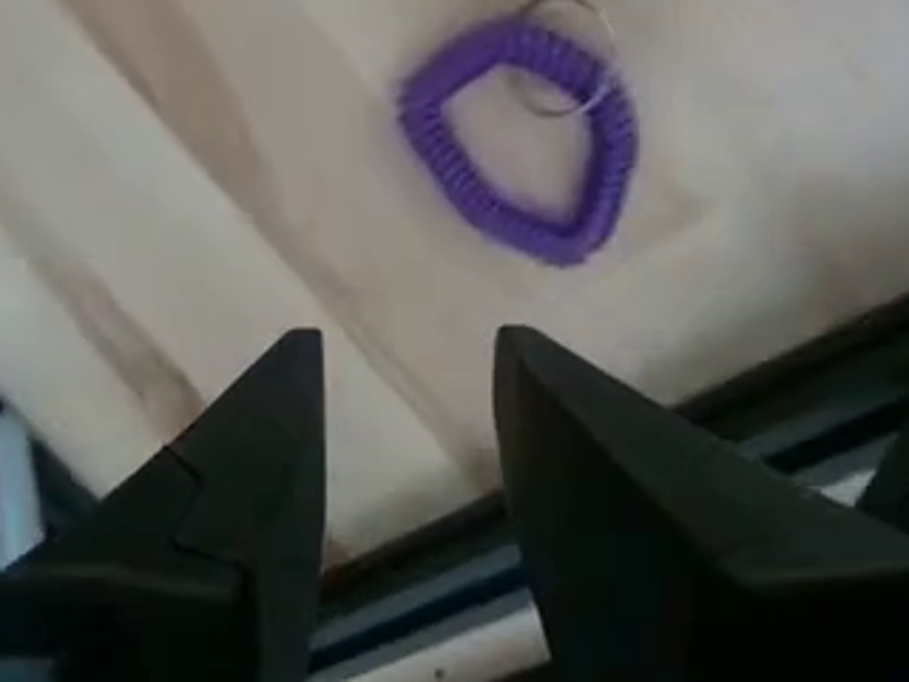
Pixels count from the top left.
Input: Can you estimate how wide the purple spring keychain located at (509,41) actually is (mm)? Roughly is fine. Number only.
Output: 43
